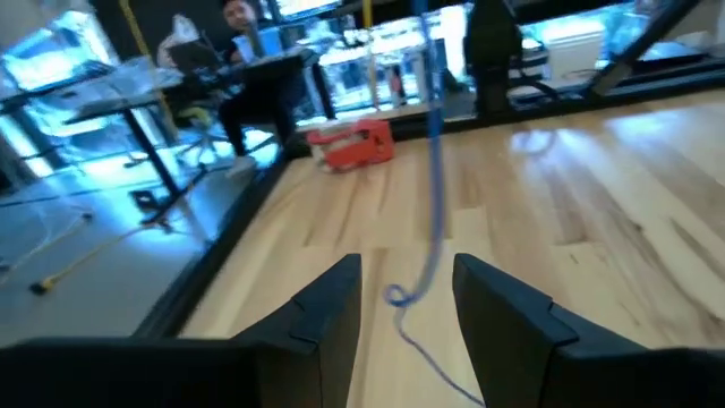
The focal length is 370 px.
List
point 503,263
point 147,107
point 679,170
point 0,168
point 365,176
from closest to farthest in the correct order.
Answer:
1. point 503,263
2. point 679,170
3. point 365,176
4. point 147,107
5. point 0,168

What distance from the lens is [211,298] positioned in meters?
0.404

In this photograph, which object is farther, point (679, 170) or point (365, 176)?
point (365, 176)

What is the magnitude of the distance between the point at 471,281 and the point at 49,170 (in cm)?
513.9

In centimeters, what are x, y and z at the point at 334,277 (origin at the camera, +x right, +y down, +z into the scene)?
(-0.7, 1.6, 8.5)

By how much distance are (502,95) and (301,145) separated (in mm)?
361

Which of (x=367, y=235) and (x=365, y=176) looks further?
(x=365, y=176)

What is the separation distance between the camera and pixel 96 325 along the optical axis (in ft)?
5.865

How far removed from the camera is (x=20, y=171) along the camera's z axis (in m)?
3.761

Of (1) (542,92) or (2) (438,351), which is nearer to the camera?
(2) (438,351)

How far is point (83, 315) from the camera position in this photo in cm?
188.9

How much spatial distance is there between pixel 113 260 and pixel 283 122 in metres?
1.457

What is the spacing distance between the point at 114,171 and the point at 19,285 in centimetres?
169.7

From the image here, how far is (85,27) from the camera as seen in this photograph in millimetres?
3324

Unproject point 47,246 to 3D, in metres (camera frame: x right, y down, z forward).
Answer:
(-2.405, 0.291, 2.737)

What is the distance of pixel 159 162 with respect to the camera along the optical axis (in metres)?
2.834

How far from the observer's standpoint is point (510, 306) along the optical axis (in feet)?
0.224

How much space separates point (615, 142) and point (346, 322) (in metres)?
0.525

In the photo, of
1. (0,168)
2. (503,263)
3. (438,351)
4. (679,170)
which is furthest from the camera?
(0,168)

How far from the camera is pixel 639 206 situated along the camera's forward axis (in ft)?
1.188

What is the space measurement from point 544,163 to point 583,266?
0.191 m

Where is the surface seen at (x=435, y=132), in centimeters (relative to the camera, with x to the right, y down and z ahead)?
(11.8, -12.8, 61.9)

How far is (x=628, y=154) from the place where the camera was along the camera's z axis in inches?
17.37
